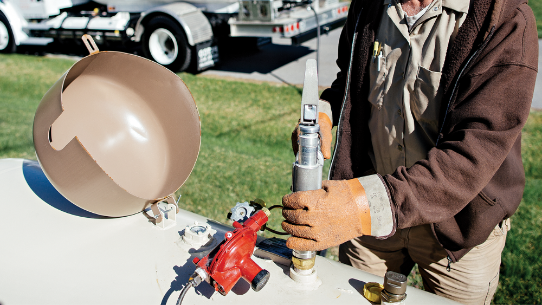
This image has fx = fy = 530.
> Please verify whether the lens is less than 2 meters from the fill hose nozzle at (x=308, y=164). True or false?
True
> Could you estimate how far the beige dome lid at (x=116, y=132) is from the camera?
Looks like 1.084 meters.
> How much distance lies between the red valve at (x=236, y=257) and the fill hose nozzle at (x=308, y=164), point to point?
It comes to 0.196 meters.
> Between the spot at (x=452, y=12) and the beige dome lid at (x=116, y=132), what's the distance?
I'd say 0.697 meters.
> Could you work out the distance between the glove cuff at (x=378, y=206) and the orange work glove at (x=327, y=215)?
roughly 0.088 meters
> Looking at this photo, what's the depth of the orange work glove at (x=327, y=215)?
I'd say 0.848 meters.
